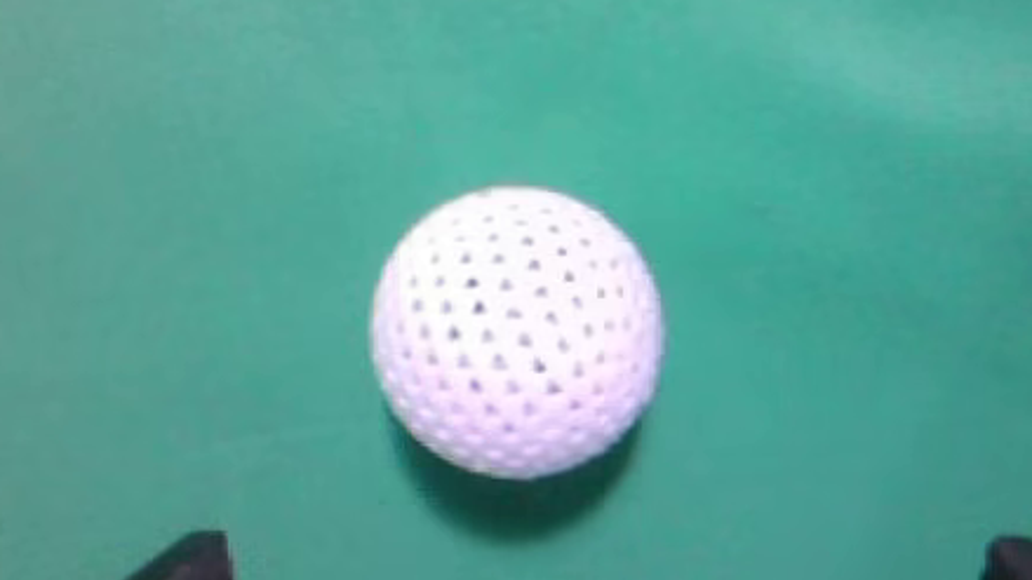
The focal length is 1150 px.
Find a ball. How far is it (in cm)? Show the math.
Position in the image: (518, 334)
Edges: (372, 332), (664, 332)
Size in the image = 664 - 372 = 292 px
Actual size: about 3.8 cm
Distance from the camera = focal length * actual size / size in the image = 1150 * 3.8 / 292 = 15.0 cm
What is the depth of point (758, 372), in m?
0.19
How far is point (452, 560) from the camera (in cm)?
19.6
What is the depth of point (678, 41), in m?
0.17
